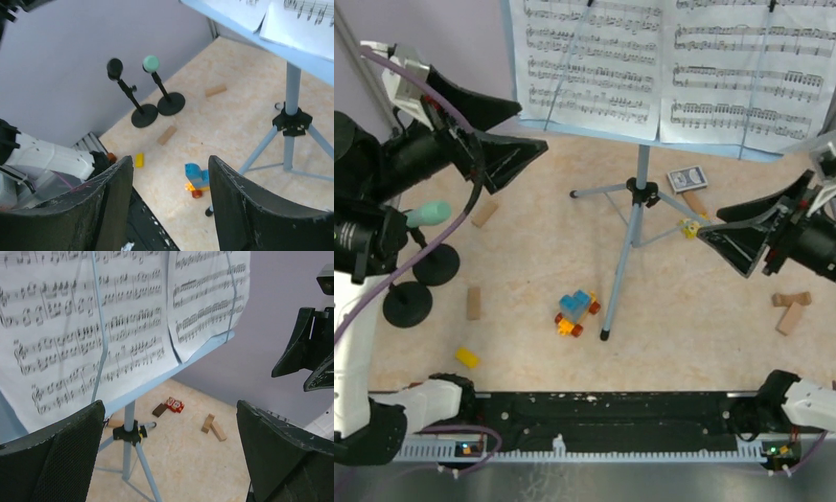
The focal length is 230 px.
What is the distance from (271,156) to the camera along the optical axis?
0.607 m

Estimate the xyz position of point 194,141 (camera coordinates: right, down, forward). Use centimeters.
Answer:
(9.0, 5.0, 73.5)

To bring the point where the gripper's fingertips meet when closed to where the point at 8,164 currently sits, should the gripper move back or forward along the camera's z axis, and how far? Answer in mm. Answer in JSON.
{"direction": "forward", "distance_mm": 330}

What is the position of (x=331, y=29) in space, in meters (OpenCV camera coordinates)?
(0.118, -0.069, 0.156)

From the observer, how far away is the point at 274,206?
0.067m

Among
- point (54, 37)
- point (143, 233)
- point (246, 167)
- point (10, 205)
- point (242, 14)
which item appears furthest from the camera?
point (10, 205)

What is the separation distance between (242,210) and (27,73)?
811 millimetres

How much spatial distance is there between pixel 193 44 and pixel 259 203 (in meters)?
1.055

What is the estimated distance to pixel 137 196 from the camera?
68.9 cm

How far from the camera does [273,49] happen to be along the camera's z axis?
197 mm

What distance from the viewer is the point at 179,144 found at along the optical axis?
0.750 meters

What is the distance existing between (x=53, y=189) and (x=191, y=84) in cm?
65.6

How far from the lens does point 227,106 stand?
0.769 metres

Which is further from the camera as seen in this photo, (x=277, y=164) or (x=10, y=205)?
(x=10, y=205)

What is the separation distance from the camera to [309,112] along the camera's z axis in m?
0.641

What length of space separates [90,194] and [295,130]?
37.9 centimetres

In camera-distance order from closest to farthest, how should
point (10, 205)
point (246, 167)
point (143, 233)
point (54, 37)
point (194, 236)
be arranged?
point (246, 167), point (194, 236), point (143, 233), point (54, 37), point (10, 205)

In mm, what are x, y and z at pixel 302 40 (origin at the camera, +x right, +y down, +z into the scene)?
(110, -69, 177)

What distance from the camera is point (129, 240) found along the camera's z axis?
608 mm

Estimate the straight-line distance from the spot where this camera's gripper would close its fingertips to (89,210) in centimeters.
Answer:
8.2

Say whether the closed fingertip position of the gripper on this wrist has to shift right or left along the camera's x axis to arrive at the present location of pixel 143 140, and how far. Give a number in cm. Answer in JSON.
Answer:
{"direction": "left", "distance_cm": 8.5}

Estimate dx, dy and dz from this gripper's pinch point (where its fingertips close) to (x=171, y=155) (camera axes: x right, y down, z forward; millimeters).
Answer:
(13, 76, 586)

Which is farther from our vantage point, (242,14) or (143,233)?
(143,233)

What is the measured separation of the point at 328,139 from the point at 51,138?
912mm

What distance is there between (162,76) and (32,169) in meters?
0.648

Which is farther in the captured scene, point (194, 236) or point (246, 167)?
point (194, 236)

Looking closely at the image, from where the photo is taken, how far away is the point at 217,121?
2.446ft
